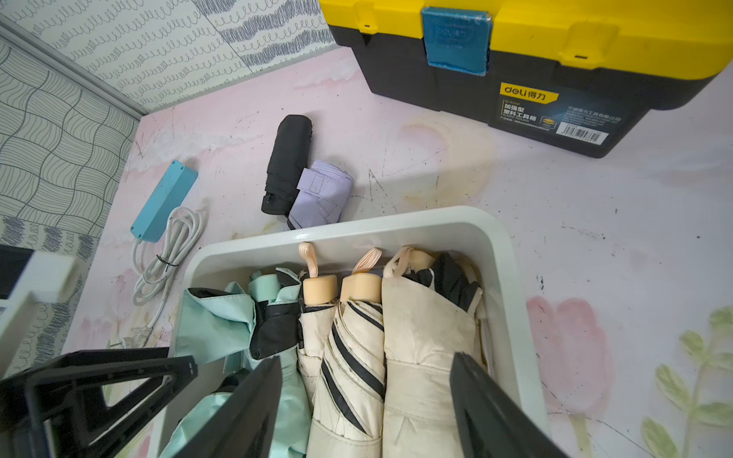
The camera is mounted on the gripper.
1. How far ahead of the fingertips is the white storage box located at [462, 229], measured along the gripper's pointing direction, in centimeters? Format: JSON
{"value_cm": 11}
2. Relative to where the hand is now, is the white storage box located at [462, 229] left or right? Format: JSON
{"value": "right"}
